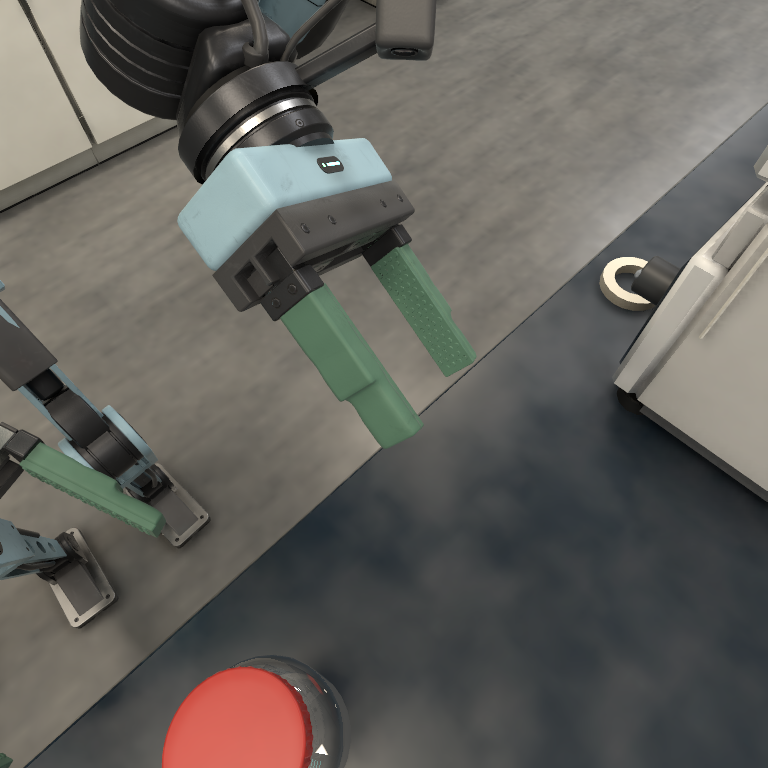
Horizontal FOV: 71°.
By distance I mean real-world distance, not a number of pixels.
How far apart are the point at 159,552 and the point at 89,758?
91.7cm

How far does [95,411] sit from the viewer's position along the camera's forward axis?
76.0 cm

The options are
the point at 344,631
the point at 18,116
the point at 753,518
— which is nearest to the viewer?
the point at 344,631

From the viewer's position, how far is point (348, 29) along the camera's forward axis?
2325 mm

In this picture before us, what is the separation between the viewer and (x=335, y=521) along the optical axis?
377 mm

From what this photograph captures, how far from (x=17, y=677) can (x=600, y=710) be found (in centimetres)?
115.1

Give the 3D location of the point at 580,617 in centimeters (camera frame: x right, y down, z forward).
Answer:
(12.5, 14.9, 34.4)

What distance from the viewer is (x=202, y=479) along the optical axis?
48.88 inches

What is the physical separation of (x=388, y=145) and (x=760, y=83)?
4.936ft

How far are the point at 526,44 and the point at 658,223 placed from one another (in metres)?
2.161

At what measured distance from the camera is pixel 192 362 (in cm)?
141.3

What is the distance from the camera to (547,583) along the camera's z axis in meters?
0.355

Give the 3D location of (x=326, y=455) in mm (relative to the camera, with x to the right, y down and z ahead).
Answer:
(-135, 168, 1274)

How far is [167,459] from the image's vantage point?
126.8 centimetres

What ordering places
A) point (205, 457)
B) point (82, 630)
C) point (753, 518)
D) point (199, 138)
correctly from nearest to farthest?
point (199, 138) < point (753, 518) < point (82, 630) < point (205, 457)

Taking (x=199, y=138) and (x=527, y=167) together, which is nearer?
(x=199, y=138)

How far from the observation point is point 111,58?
23.9 cm

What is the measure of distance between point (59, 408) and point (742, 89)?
2553 millimetres

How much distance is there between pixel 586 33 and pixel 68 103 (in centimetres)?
204.6

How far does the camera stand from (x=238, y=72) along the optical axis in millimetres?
227

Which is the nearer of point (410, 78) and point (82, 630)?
point (82, 630)

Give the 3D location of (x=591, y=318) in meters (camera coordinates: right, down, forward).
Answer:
(0.181, -0.057, 0.472)

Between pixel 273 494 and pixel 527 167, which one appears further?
pixel 527 167
